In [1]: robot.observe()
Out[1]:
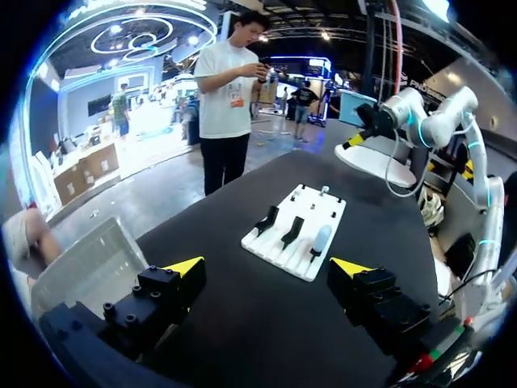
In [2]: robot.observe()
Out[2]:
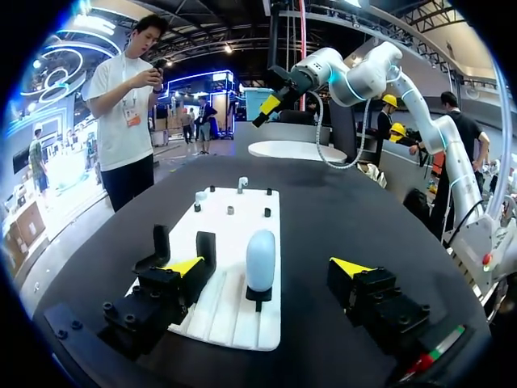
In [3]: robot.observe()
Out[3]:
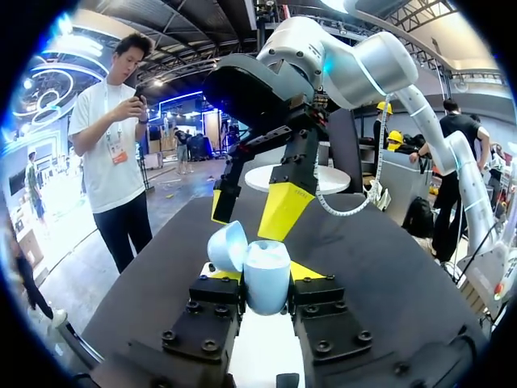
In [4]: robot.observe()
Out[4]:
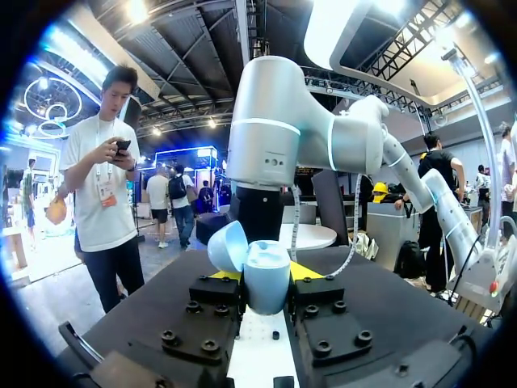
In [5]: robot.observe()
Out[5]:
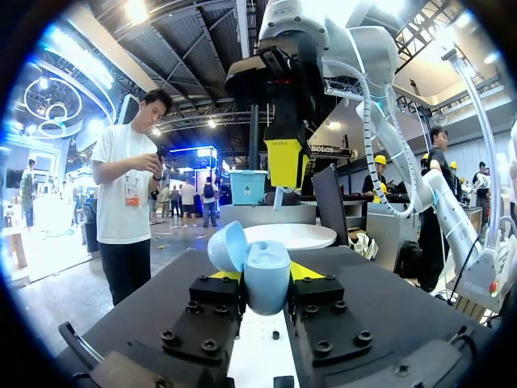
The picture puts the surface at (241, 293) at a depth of 0.09 m.
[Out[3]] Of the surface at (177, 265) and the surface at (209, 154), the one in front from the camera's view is the surface at (177, 265).
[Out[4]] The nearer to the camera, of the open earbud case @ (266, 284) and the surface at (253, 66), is the open earbud case @ (266, 284).
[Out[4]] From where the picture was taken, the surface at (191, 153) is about 6.32 m away.
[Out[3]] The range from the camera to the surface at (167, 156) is 5.34 m.
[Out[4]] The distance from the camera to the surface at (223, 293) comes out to 0.08 m.
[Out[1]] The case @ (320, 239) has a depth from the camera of 0.28 m.
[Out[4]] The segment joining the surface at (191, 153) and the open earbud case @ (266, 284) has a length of 7.19 m.
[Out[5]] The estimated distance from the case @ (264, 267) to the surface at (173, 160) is 7.68 m.
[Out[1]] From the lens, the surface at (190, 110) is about 2.71 m away.
